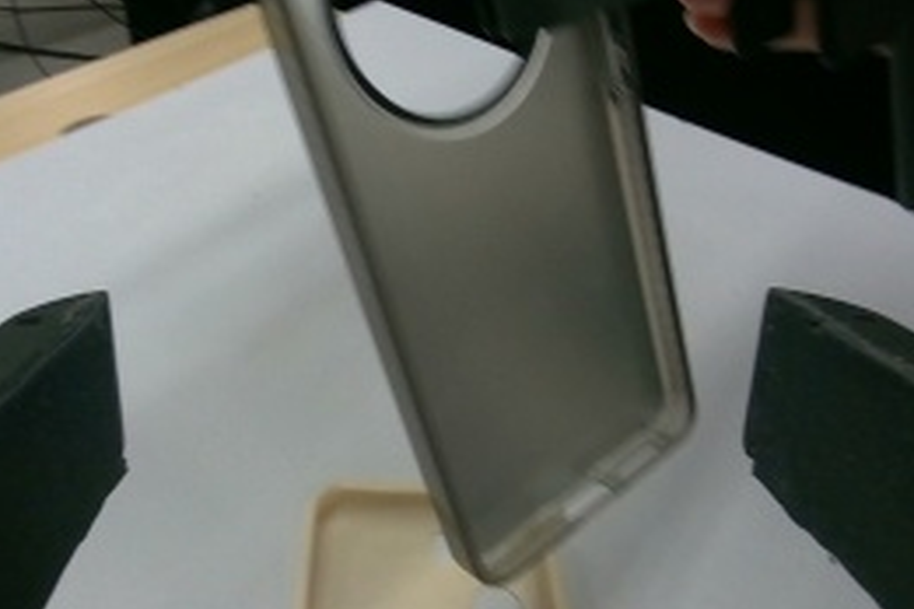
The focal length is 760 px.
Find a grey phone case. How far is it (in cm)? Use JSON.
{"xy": [509, 288], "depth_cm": 17.2}
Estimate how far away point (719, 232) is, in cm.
39.7
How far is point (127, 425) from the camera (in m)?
0.280
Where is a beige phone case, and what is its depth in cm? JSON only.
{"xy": [418, 603], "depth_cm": 23.6}
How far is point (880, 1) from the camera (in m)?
0.157
